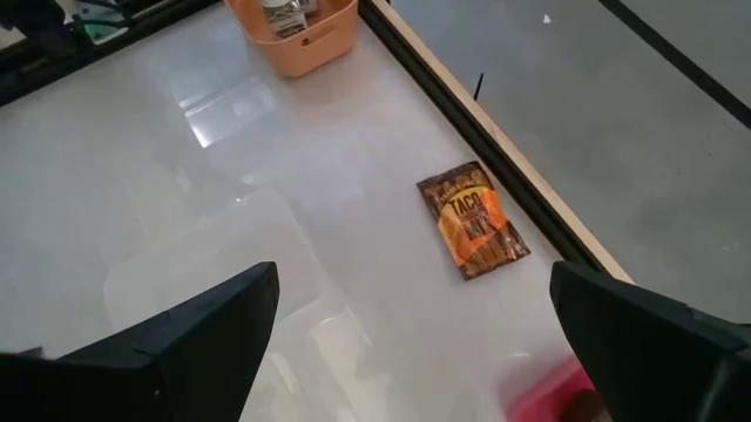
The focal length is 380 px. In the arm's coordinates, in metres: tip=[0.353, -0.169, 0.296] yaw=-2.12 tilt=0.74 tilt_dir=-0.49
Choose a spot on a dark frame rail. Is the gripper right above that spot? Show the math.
Dark frame rail: pixel (469, 111)
Where the gripper would land: (408, 337)
Gap right in the picture ≈ 0.080 m
Gap up in the picture ≈ 0.256 m
Picture right, in the arm's axes = (cos(yaw), sin(yaw)) = (cos(-2.12), sin(-2.12)) = (-0.522, -0.853)
Picture up, in the arm's axes = (-sin(yaw), cos(yaw)) = (0.853, -0.522)
Move = gap right * picture right + gap up * picture up = 0.080 * (-0.522, -0.853) + 0.256 * (0.853, -0.522) = (0.177, -0.202) m
New position = tip + move = (0.353, -0.169) + (0.177, -0.202) = (0.530, -0.371) m
Length of the move = sqrt(0.177^2 + (-0.202)^2) = 0.269 m
Lined up (within 0.02 m)? 0.269 >= 0.02, so no
